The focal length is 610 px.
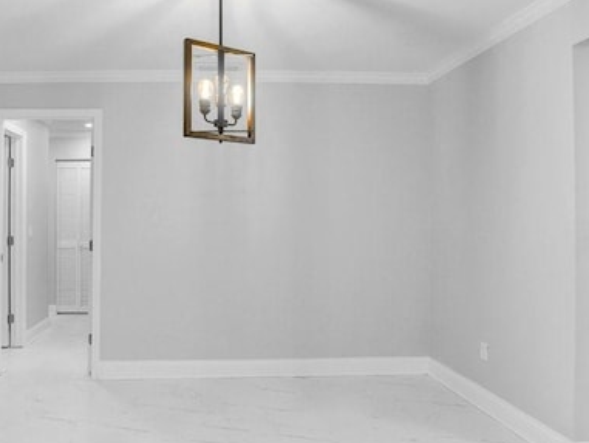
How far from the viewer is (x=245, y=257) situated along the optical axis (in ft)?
15.6

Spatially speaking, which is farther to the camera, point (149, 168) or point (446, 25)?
point (149, 168)

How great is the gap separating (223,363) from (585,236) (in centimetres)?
269

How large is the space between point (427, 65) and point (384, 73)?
0.34 metres

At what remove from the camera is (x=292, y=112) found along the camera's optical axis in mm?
4824

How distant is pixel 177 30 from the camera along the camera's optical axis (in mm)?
3629

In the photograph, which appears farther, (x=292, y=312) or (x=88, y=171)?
(x=88, y=171)

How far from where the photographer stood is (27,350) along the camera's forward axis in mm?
5468

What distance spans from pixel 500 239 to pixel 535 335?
2.09 feet

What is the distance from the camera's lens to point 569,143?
10.6 feet

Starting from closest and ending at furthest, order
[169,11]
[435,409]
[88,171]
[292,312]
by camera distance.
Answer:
[169,11] < [435,409] < [292,312] < [88,171]

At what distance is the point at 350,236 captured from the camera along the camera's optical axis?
4.89 meters

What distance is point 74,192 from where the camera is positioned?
24.8ft

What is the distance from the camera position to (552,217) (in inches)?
133

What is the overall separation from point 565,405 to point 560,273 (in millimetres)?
661

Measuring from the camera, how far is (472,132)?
168 inches

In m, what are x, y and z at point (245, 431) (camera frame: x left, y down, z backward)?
(0.29, 1.22, -3.54)

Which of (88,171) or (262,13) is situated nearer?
(262,13)

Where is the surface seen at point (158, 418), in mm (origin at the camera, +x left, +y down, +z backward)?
(837, 1212, -3678)

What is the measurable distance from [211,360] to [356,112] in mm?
2257

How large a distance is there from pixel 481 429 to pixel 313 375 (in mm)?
1427

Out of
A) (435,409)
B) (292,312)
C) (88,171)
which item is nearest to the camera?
(435,409)

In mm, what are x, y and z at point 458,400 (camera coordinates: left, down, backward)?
(-1097, 1212, -4324)
